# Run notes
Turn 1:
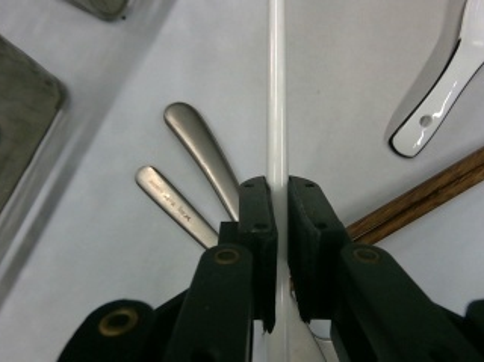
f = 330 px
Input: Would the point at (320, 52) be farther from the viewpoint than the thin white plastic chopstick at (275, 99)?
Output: yes
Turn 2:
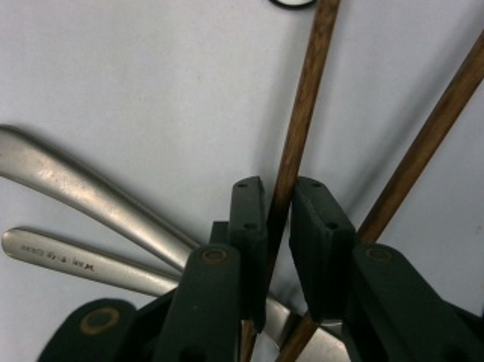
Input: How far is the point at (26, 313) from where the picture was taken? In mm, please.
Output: 135 mm
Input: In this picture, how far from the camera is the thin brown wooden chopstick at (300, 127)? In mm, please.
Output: 104 mm
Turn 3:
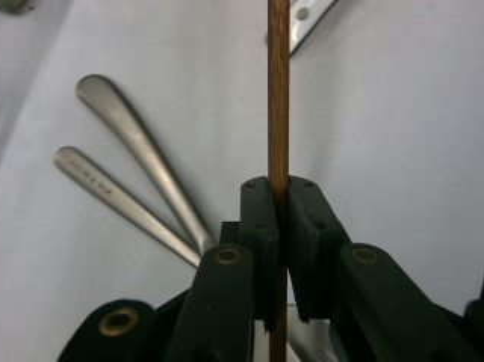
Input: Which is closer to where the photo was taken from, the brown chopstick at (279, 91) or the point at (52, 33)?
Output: the brown chopstick at (279, 91)
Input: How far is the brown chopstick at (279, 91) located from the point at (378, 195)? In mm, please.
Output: 89 mm
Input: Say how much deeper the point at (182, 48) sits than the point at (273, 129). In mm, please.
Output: 84 mm
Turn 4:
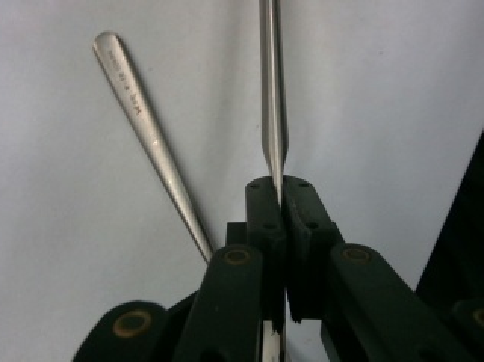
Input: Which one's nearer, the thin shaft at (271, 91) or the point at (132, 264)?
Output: the thin shaft at (271, 91)
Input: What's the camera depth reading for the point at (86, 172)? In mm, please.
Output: 145 mm
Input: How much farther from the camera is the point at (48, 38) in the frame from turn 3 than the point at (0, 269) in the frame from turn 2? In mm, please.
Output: 49 mm
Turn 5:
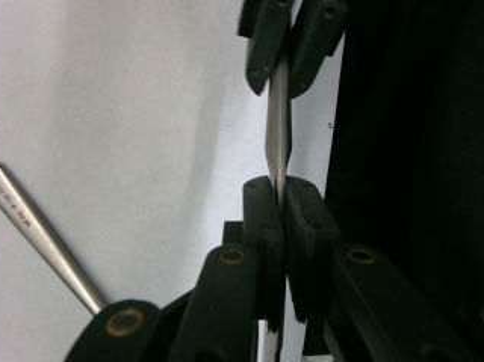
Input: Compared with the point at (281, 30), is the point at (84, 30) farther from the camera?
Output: yes
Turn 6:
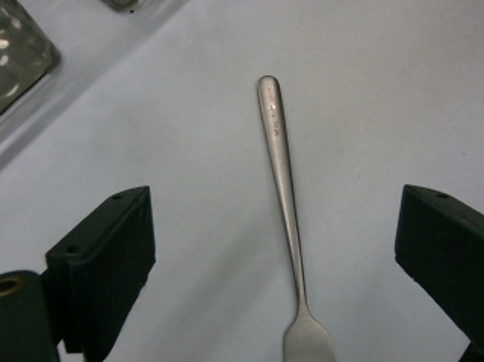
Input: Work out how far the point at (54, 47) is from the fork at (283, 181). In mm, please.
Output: 151 mm
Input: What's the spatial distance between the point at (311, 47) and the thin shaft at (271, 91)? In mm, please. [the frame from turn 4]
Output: 58 mm
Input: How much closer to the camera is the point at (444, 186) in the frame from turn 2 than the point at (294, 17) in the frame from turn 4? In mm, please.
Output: 29 mm
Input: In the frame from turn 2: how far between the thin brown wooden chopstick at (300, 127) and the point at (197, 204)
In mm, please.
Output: 46 mm
